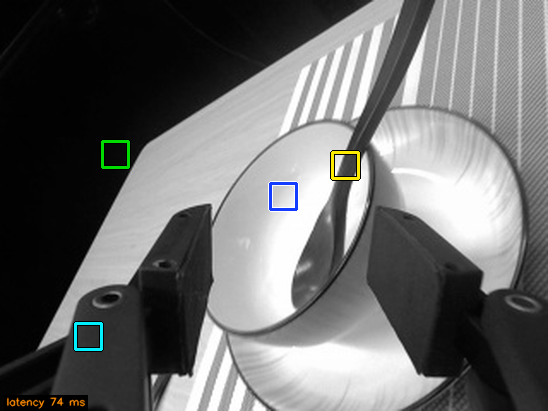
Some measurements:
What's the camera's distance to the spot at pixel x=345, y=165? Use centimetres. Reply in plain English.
The depth is 16.7 cm.
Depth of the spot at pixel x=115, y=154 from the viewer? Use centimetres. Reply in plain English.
134.6 cm or so.
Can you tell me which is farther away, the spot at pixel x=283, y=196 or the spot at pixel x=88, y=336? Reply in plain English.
That would be the spot at pixel x=283, y=196.
